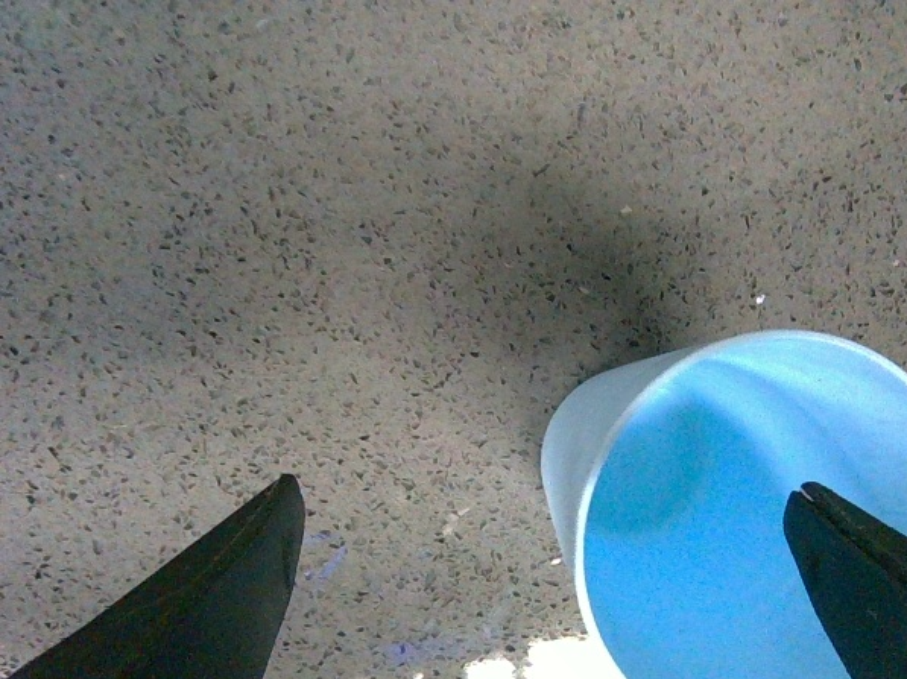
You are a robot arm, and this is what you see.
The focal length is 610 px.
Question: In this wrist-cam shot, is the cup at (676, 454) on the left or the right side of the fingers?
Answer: right

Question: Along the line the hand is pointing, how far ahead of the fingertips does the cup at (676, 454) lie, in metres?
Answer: 0.072 m

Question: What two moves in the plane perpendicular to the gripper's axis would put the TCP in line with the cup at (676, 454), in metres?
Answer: 0.050 m right, then 0.046 m down

